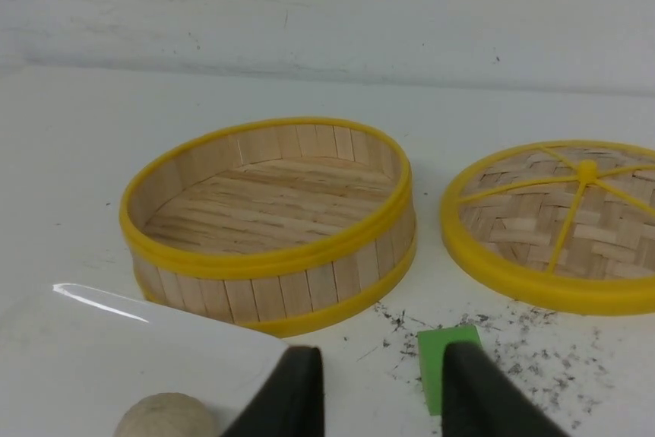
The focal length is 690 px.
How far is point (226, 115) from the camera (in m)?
0.808
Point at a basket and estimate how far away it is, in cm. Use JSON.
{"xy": [267, 213], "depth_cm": 55.5}
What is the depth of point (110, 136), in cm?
79.7
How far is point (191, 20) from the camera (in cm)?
91.8
